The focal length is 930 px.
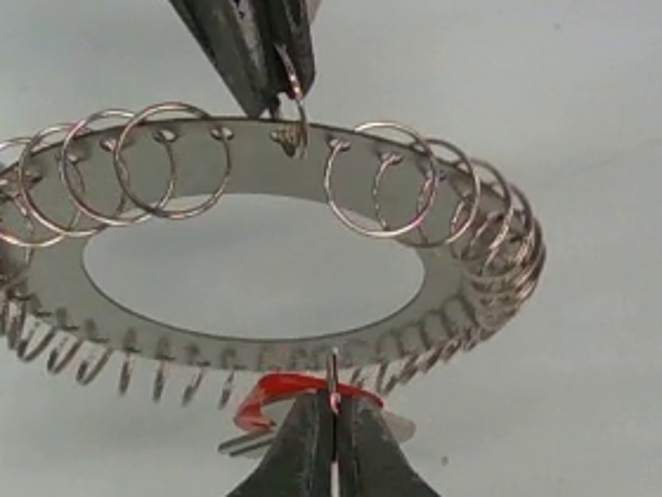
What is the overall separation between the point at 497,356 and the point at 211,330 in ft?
0.467

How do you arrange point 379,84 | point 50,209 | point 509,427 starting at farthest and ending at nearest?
point 379,84, point 509,427, point 50,209

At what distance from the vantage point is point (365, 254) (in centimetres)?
46.0

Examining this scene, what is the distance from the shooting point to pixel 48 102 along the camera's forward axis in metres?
0.446

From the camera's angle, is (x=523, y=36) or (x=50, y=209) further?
(x=523, y=36)

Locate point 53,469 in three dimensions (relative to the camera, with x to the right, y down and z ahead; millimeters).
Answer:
(-113, 90, 373)

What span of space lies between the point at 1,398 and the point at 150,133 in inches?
9.12

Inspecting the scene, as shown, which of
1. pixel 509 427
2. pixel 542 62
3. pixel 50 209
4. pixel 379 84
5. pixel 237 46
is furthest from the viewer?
pixel 542 62

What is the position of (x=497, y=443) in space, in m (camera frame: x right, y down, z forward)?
(0.079, 0.093, 0.434)

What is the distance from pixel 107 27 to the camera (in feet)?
1.552

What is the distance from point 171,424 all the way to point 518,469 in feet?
0.539

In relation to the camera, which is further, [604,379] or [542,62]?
[542,62]

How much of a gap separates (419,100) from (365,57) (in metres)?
0.038

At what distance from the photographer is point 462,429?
0.433 metres

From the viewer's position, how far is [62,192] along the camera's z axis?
0.196m

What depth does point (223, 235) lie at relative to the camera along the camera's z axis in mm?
440

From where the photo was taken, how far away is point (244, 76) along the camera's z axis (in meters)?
0.180

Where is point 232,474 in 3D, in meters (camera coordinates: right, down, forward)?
(-0.042, 0.097, 0.391)

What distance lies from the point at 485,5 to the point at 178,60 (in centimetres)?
19.0

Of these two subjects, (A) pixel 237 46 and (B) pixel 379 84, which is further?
(B) pixel 379 84

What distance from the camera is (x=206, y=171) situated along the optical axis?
195 millimetres

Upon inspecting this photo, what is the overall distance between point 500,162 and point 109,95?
207 millimetres

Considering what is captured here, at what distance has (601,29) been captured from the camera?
0.566m
